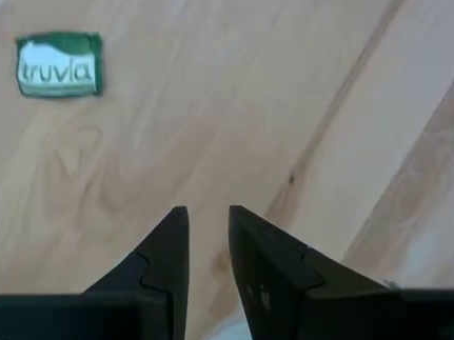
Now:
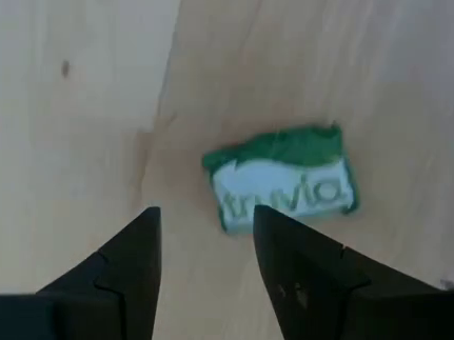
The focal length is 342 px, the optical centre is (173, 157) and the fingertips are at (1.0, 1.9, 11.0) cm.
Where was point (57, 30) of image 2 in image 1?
out of view
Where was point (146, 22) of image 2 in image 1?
out of view
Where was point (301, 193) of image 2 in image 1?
[68, 71]
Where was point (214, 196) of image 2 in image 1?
[17, 63]
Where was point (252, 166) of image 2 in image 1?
[42, 47]
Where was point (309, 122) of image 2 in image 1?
[85, 30]
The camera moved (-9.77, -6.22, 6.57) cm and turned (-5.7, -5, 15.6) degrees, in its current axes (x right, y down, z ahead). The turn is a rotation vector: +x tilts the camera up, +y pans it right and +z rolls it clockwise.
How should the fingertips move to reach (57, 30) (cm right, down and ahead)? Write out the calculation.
Match in image 1: out of view, so can't triangulate
Estimated depth ≈ 12.4 cm
Right of the camera = (x − centre x) × depth ÷ focal length = (57 − 173) × 12.4 ÷ 342 = -4.2 cm
Down from the camera = (y − centre y) × depth ÷ focal length = (30 − 157) × 12.4 ÷ 342 = -4.6 cm
Offset = (right, down, depth) − fingertips = (-4.2, -4.6, 12.4) − (1.0, 1.9, 11.0) = (-5.2, -6.5, 1.4) cm
Would the fingertips close on that exact spot? no
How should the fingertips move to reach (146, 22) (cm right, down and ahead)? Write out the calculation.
Match in image 1: out of view, so can't triangulate
Estimated depth ≈ 11.9 cm
Right of the camera = (x − centre x) × depth ÷ focal length = (146 − 173) × 11.9 ÷ 342 = -0.9 cm
Down from the camera = (y − centre y) × depth ÷ focal length = (22 − 157) × 11.9 ÷ 342 = -4.7 cm
Offset = (right, down, depth) − fingertips = (-0.9, -4.7, 11.9) − (1.0, 1.9, 11.0) = (-1.9, -6.6, 0.9) cm
Would the fingertips close on that exact spot? no
